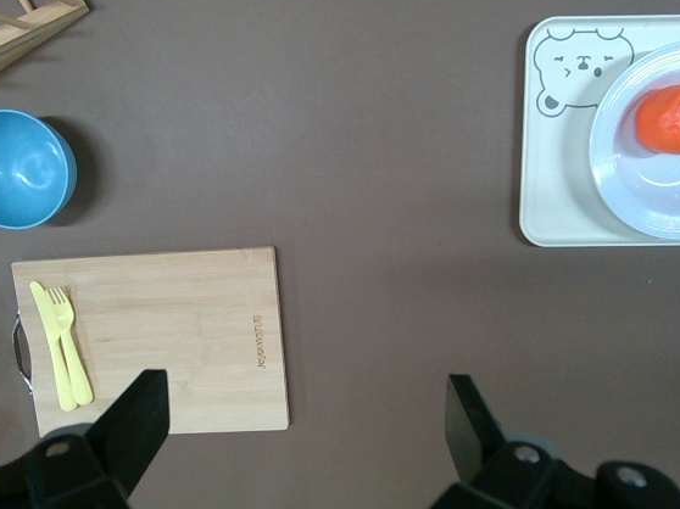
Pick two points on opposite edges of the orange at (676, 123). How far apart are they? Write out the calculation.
True size: about 7.3 cm
Edge pixels: (676, 85), (676, 154)
Size in pixels = 154 - 85 = 69 px
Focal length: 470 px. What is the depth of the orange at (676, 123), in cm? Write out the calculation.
Depth = focal length * true size / size in pixels = 470 * 7.3 / 69 = 49.7 cm
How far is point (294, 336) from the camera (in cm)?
60.0
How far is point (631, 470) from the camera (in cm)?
9.6
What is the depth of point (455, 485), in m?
0.086
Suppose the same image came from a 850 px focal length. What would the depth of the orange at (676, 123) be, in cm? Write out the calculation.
Depth = focal length * true size / size in pixels = 850 * 7.3 / 69 = 89.9 cm
